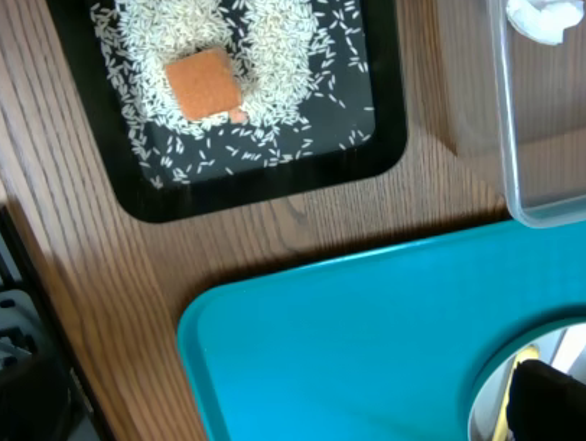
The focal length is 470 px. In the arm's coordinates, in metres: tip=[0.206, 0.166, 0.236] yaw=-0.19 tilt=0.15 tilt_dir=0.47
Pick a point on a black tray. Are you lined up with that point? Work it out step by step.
Black tray: pixel (176, 201)
Going straight down, the gripper lands at: (246, 134)
Error right in the picture: about -0.049 m
Error up in the picture: about -0.045 m
Picture right, in the arm's axes = (cos(yaw), sin(yaw)) = (cos(-0.19), sin(-0.19)) = (0.982, -0.189)
Picture up, in the arm's axes = (-sin(yaw), cos(yaw)) = (0.189, 0.982)
Move = error right * picture right + error up * picture up = -0.049 * (0.982, -0.189) + (-0.045) * (0.189, 0.982) = (-0.057, -0.035) m
Goal = tip + move = (0.206, 0.166) + (-0.057, -0.035) = (0.149, 0.131) m
Length of the move = sqrt((-0.057)^2 + (-0.035)^2) = 0.067 m
Lined up (within 0.02 m)? 0.067 >= 0.02, so no
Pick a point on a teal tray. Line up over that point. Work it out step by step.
Teal tray: pixel (337, 349)
Going straight down, the gripper lands at: (246, 134)
Error right in the picture: about 0.072 m
Error up in the picture: about -0.183 m
Picture right, in the arm's axes = (cos(yaw), sin(yaw)) = (cos(-0.19), sin(-0.19)) = (0.982, -0.189)
Picture up, in the arm's axes = (-sin(yaw), cos(yaw)) = (0.189, 0.982)
Move = error right * picture right + error up * picture up = 0.072 * (0.982, -0.189) + (-0.183) * (0.189, 0.982) = (0.036, -0.193) m
Goal = tip + move = (0.206, 0.166) + (0.036, -0.193) = (0.242, -0.027) m
Length of the move = sqrt(0.036^2 + (-0.193)^2) = 0.196 m
Lined up already (within 0.02 m)? 0.196 >= 0.02, so no
